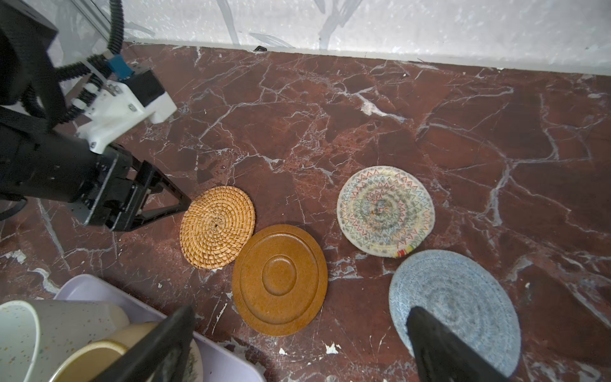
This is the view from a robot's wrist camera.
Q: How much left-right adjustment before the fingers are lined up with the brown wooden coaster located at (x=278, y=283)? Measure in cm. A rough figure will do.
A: left: 2 centimetres
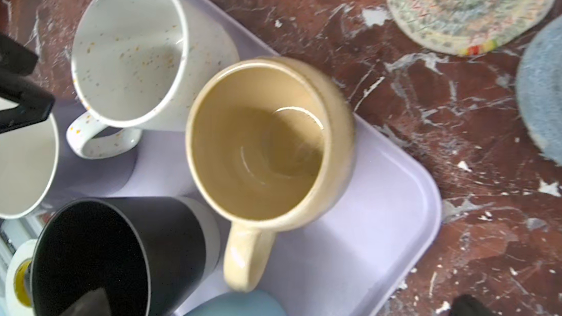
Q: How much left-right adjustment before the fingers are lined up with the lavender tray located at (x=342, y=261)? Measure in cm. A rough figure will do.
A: right: 5 centimetres
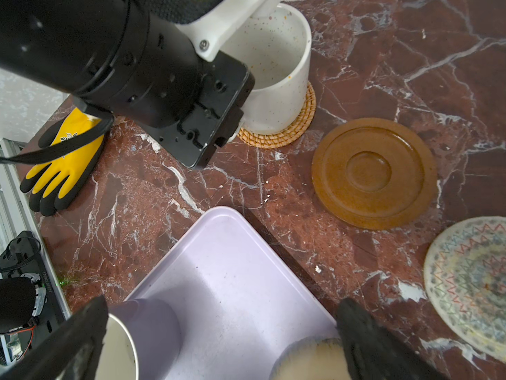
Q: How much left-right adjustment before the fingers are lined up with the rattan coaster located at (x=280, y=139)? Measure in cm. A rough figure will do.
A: right: 7 centimetres
